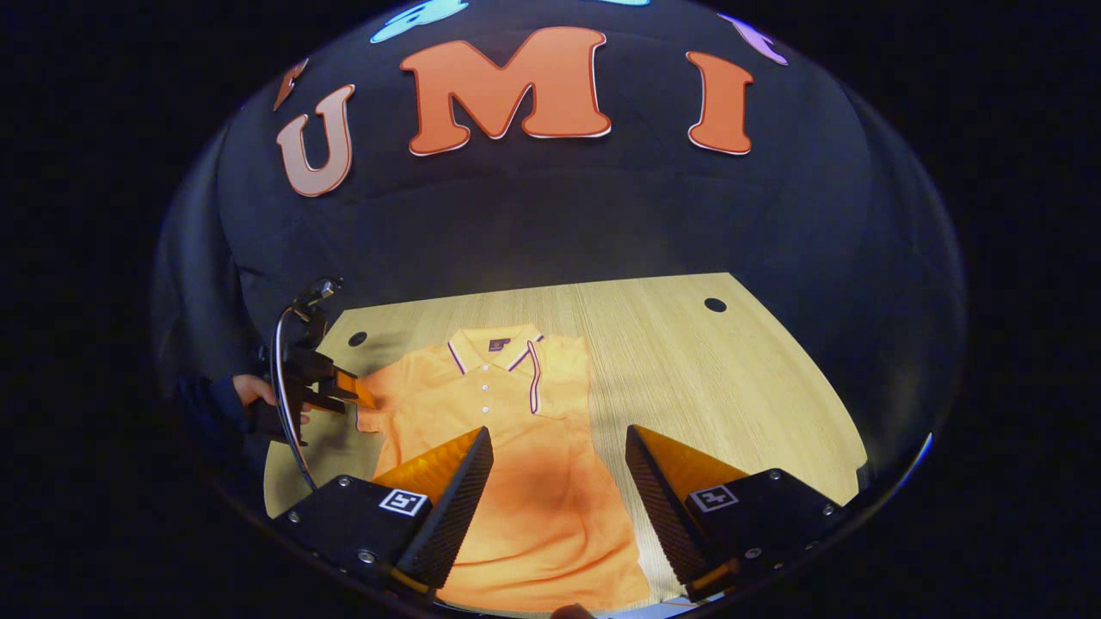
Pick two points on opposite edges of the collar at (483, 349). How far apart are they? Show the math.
Real size ≈ 13.9 cm
Opposite edges: (450, 353), (527, 346)
Size in the image = √((527 − 450)² + (353 − 346)²) = 77 px
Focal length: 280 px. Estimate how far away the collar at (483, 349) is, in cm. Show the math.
Distance from the camera = focal length × real size / size in the image = 280 × 13.9 / 77 = 50.5 cm
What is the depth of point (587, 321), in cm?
52.8
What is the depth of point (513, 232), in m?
0.525
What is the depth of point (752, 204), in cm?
45.4
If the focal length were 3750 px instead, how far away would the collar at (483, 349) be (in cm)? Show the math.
Distance from the camera = focal length × real size / size in the image = 3750 × 13.9 / 77 = 676.9 cm
